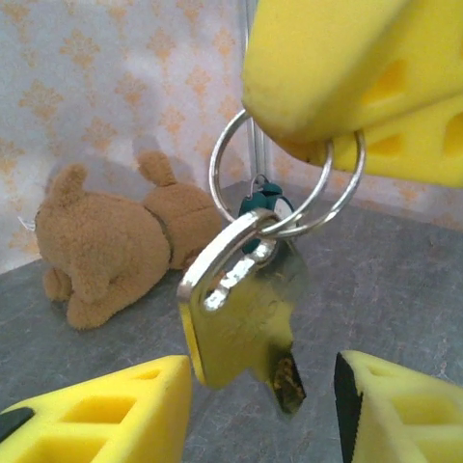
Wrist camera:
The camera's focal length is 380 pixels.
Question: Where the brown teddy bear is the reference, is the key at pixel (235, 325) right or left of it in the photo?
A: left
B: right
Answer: B

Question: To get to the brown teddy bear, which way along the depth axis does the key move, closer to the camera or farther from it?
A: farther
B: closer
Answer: A

